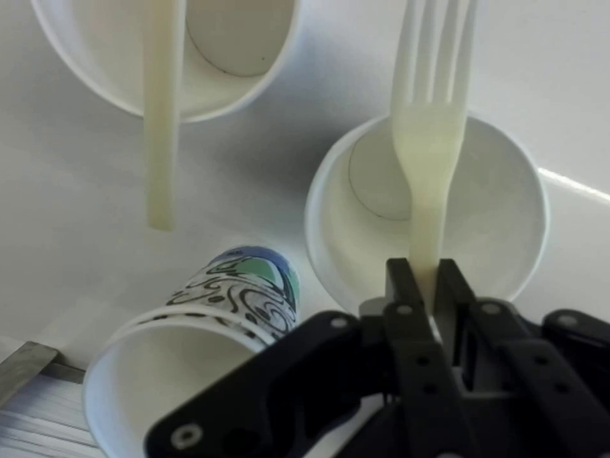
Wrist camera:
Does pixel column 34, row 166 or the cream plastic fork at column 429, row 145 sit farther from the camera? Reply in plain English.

Pixel column 34, row 166 is further away.

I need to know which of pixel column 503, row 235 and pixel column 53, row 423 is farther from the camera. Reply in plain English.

Pixel column 53, row 423, I'd say.

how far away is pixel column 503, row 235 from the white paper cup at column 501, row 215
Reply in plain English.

Close to 0.7 centimeters.

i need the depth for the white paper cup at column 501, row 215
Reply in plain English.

It's about 17.0 centimeters away.

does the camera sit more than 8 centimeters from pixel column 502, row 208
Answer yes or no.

yes

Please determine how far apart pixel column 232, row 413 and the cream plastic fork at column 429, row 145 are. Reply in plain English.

That's roughly 9.7 centimeters.

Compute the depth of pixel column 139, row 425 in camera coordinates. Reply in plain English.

The camera is 21.1 centimeters from pixel column 139, row 425.

